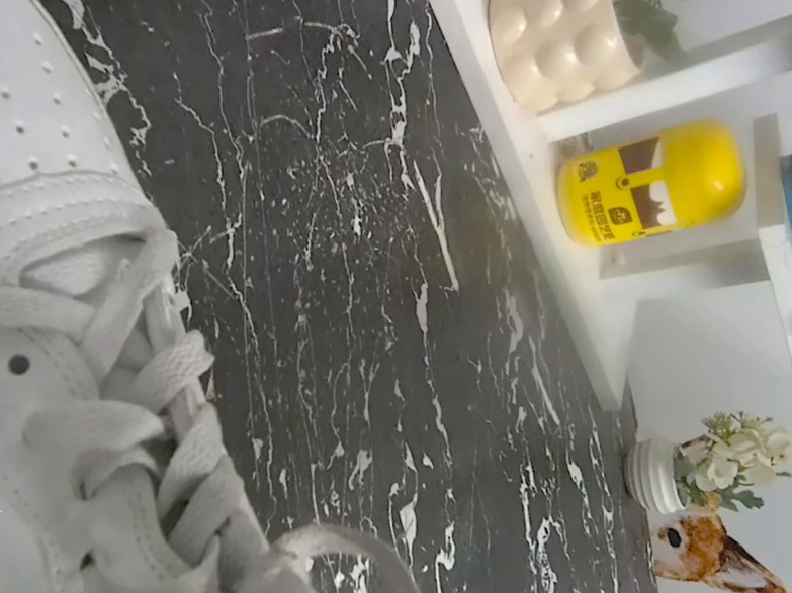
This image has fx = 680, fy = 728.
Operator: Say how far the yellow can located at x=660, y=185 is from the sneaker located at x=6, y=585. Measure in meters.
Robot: Straight line: 0.493 m.
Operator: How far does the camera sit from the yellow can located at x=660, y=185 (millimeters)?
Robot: Roughly 491 mm.
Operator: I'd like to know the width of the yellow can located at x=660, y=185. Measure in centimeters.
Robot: It's about 6.6 cm across.
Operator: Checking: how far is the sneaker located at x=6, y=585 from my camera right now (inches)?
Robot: 4.8 in from the camera.
